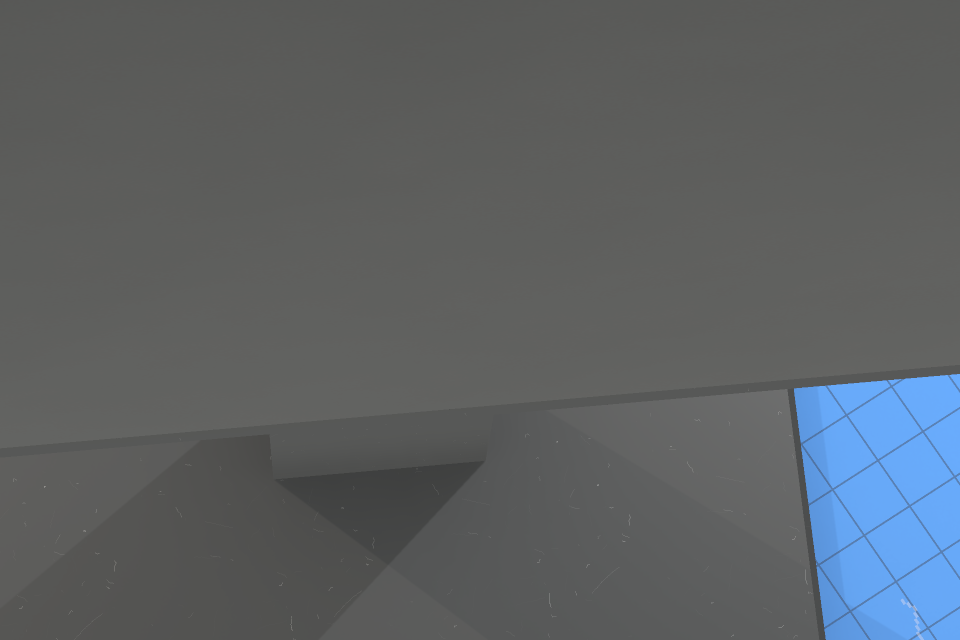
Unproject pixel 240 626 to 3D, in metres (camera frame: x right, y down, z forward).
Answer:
(-0.061, 0.078, 0.864)

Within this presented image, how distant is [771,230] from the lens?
2.180 ft

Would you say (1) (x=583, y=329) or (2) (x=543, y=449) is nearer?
(1) (x=583, y=329)

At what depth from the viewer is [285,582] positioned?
0.867 m

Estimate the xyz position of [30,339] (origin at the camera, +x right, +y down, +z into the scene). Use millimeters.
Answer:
(-91, 4, 687)

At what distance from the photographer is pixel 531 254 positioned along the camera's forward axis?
664 mm

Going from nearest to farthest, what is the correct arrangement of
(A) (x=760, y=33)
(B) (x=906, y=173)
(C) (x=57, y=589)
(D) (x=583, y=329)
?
(A) (x=760, y=33) → (B) (x=906, y=173) → (D) (x=583, y=329) → (C) (x=57, y=589)

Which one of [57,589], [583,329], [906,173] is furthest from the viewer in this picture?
[57,589]

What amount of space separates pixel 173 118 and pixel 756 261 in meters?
0.162

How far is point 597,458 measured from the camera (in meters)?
0.879

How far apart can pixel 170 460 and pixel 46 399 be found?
0.142 meters

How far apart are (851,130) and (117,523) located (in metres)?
0.318

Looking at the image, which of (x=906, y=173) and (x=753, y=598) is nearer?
(x=906, y=173)

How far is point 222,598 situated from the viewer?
86.5cm

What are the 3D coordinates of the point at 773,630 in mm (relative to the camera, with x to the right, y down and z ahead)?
(75, 80, 869)

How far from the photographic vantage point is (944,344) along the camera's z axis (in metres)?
0.766

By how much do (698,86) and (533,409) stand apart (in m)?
0.223

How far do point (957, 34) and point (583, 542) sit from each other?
33.1cm

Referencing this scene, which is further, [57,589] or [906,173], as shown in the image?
[57,589]

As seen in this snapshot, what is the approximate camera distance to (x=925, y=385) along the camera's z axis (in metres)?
0.898

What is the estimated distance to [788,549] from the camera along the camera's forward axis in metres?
0.875

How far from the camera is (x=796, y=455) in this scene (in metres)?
0.882

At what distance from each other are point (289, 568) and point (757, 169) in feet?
0.913
